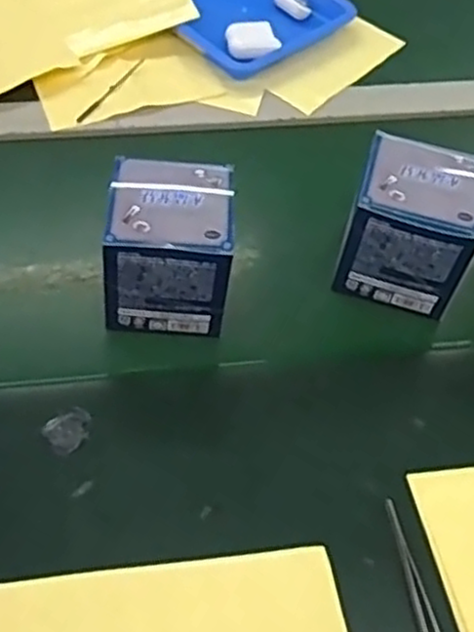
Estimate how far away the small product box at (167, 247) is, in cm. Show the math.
Endpoints: (167, 161), (168, 334)
True size ≈ 11.8 cm
Size in pixels = √((168 − 167)² + (334 − 161)²) = 173 px
Focal length ≈ 730 px
Depth = focal length × true size ÷ size in pixels = 730 × 11.8 ÷ 173 = 49.8 cm
